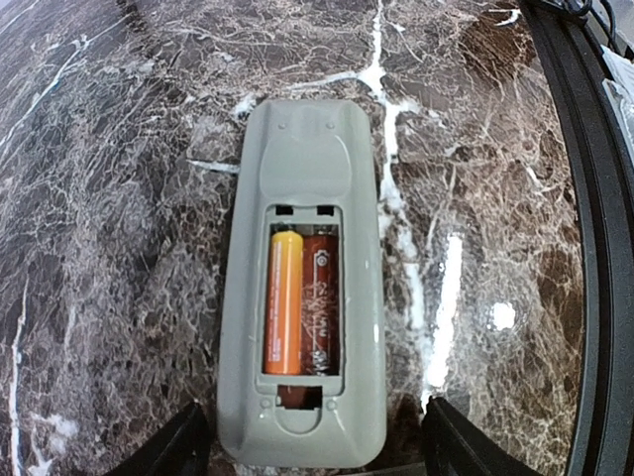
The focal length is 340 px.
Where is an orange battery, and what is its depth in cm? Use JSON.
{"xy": [282, 357], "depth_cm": 8.9}
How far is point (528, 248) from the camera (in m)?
0.12
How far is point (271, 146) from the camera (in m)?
0.12
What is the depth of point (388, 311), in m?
0.11
